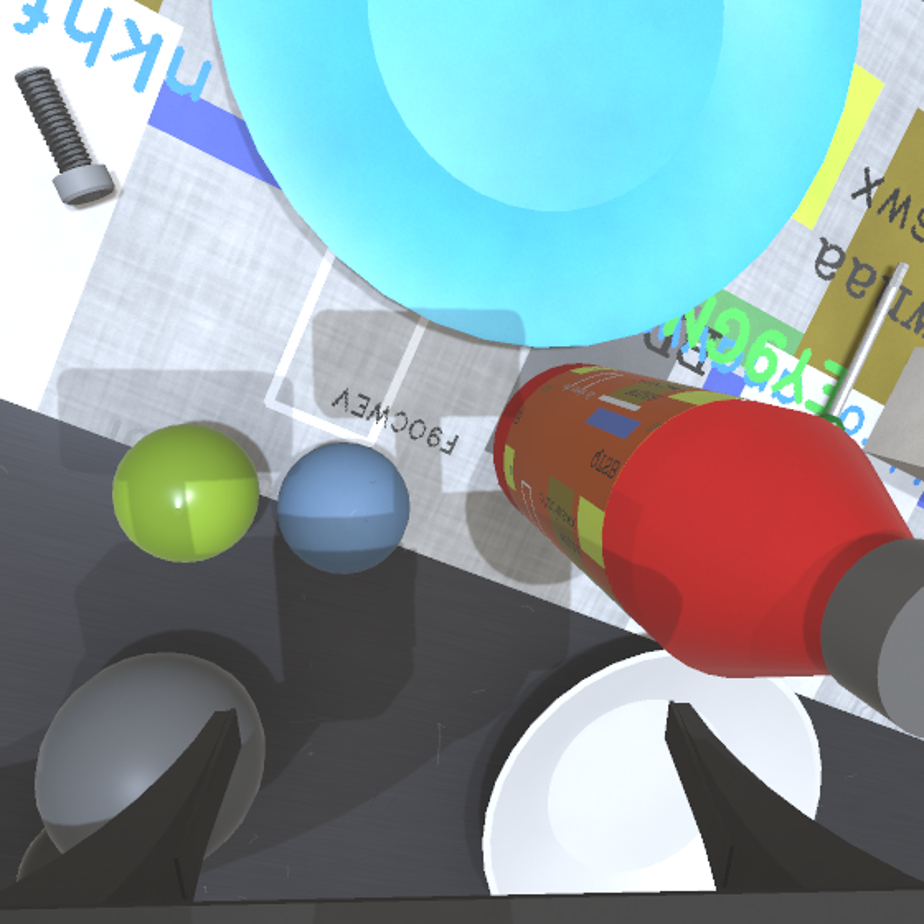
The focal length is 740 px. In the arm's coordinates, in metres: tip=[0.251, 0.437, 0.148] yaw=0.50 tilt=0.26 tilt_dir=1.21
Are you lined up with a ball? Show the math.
Ball: pixel (344, 507)
Going straight down, the gripper lands at: (375, 513)
Offset right in the picture ~ -0.010 m
Offset up in the picture ~ 0.003 m
Picture right, in the arm's axes = (cos(yaw), sin(yaw)) = (cos(0.50), sin(0.50)) = (0.878, 0.479)
Picture up, in the arm's axes = (-sin(yaw), cos(yaw)) = (-0.479, 0.878)
Move = offset right * picture right + offset up * picture up = -0.010 * (0.878, 0.479) + 0.003 * (-0.479, 0.878) = (-0.010, -0.002) m
Target = tip + move = (0.251, 0.437) + (-0.010, -0.002) = (0.241, 0.435) m
Distance to move = sqrt((-0.010)**2 + (-0.002)**2) = 0.010 m
Lined up (within 0.02 m)? 0.010 < 0.02, so yes
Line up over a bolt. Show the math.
Bolt: pixel (63, 141)
Going straight down, the gripper lands at: (375, 513)
Offset right in the picture ~ -0.082 m
Offset up in the picture ~ 0.109 m
Picture right, in the arm's axes = (cos(yaw), sin(yaw)) = (cos(0.50), sin(0.50)) = (0.878, 0.479)
Picture up, in the arm's axes = (-sin(yaw), cos(yaw)) = (-0.479, 0.878)
Move = offset right * picture right + offset up * picture up = -0.082 * (0.878, 0.479) + 0.109 * (-0.479, 0.878) = (-0.124, 0.056) m
Target = tip + move = (0.251, 0.437) + (-0.124, 0.056) = (0.127, 0.493) m
Distance to move = sqrt((-0.124)**2 + 0.056**2) = 0.136 m
Lined up to begin with (within 0.02 m)? 0.136 >= 0.02, so no
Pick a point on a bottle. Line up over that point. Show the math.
Bottle: pixel (725, 528)
Going straight down, the gripper lands at: (375, 513)
Offset right in the picture ~ 0.059 m
Offset up in the picture ~ 0.019 m, after correcting for the viewing angle (in raw pixels, the point is below the landing spot)
Picture right, in the arm's axes = (cos(yaw), sin(yaw)) = (cos(0.50), sin(0.50)) = (0.878, 0.479)
Picture up, in the arm's axes = (-sin(yaw), cos(yaw)) = (-0.479, 0.878)
Move = offset right * picture right + offset up * picture up = 0.059 * (0.878, 0.479) + 0.019 * (-0.479, 0.878) = (0.043, 0.045) m
Target = tip + move = (0.251, 0.437) + (0.043, 0.045) = (0.294, 0.482) m
Distance to move = sqrt(0.043**2 + 0.045**2) = 0.062 m
Lined up to begin with (within 0.02 m)? 0.062 >= 0.02, so no
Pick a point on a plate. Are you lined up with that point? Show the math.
Plate: pixel (543, 146)
Going straight down, the gripper lands at: (375, 513)
Offset right in the picture ~ 0.064 m
Offset up in the picture ~ 0.113 m
Picture right, in the arm's axes = (cos(yaw), sin(yaw)) = (cos(0.50), sin(0.50)) = (0.878, 0.479)
Picture up, in the arm's axes = (-sin(yaw), cos(yaw)) = (-0.479, 0.878)
Move = offset right * picture right + offset up * picture up = 0.064 * (0.878, 0.479) + 0.113 * (-0.479, 0.878) = (0.002, 0.130) m
Target = tip + move = (0.251, 0.437) + (0.002, 0.130) = (0.253, 0.567) m
Distance to move = sqrt(0.002**2 + 0.130**2) = 0.130 m
Lined up (within 0.02 m)? 0.130 >= 0.02, so no
